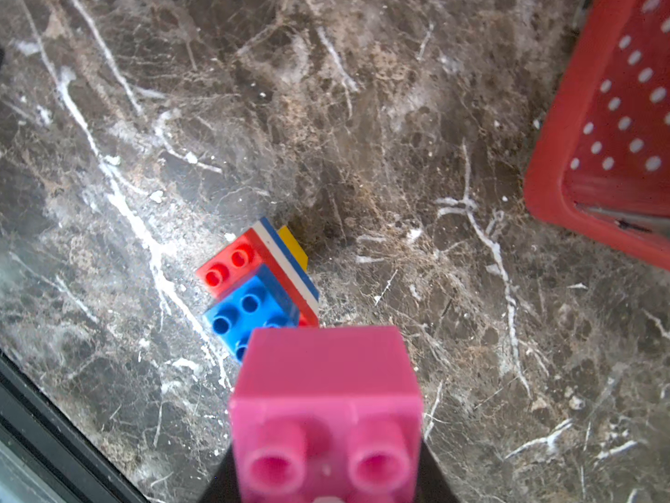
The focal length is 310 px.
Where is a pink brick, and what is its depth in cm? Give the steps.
Pixel: (326, 406)
Opposite edges: (230, 421), (420, 421)
Span in the image = 420 − 230 = 190 px
True span ≈ 3.4 cm
Depth = focal length × true span ÷ span in the image = 310 × 3.4 ÷ 190 = 5.5 cm
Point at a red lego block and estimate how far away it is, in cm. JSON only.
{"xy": [241, 258], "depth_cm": 15.4}
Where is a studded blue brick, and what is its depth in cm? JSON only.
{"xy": [259, 306], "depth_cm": 13.7}
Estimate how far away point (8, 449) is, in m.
0.281
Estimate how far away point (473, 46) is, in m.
0.224
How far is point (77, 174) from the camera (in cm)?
23.6
